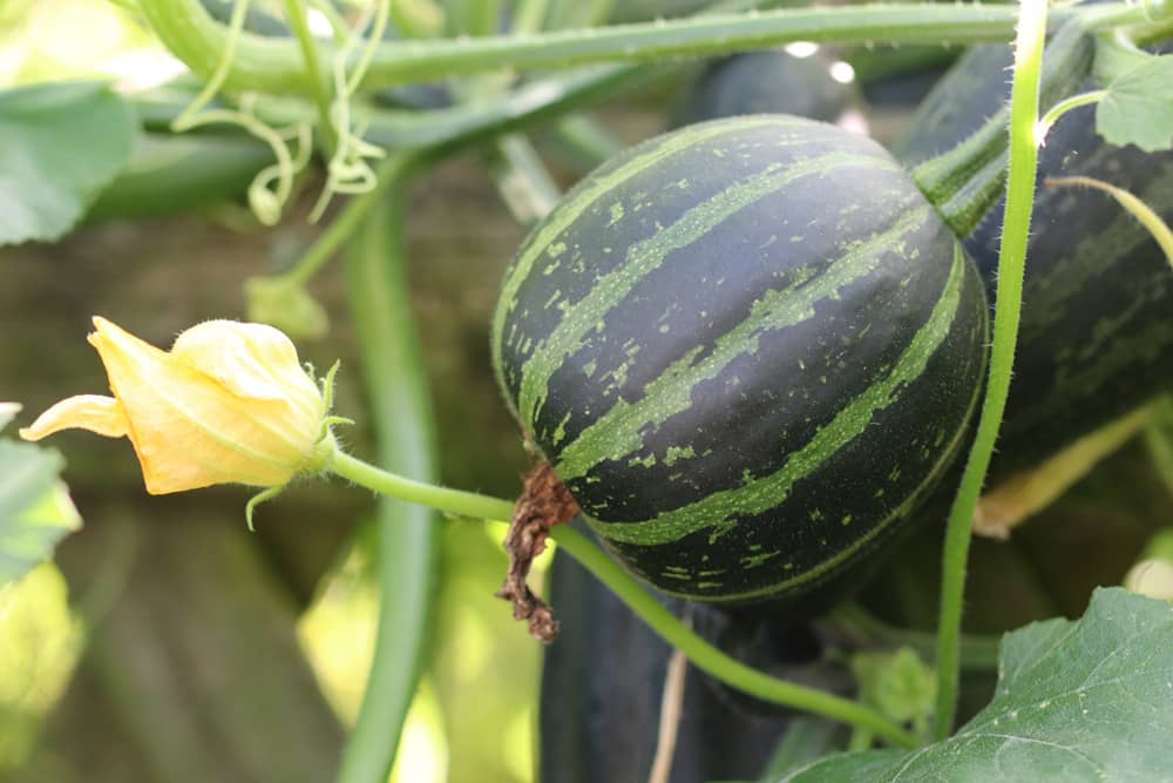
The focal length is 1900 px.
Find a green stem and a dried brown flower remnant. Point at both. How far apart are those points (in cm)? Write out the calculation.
Green stem: at (630, 596), depth: about 56.1 cm
Dried brown flower remnant: at (531, 542), depth: about 55.9 cm
Gap in the image plane: about 3.3 cm
Depth gap = 56.1 - 55.9 = 0.2 cm
Straight-line distance = sqrt(gap in the image plane^2 + depth gap^2) = sqrt(3.3^2 + 0.2^2) = 3.3 cm
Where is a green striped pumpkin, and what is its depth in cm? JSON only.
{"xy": [743, 351], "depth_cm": 53.2}
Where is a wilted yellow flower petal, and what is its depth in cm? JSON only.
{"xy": [202, 405], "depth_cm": 49.9}
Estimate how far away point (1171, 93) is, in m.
0.54
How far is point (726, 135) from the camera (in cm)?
57.3
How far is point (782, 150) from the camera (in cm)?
56.2
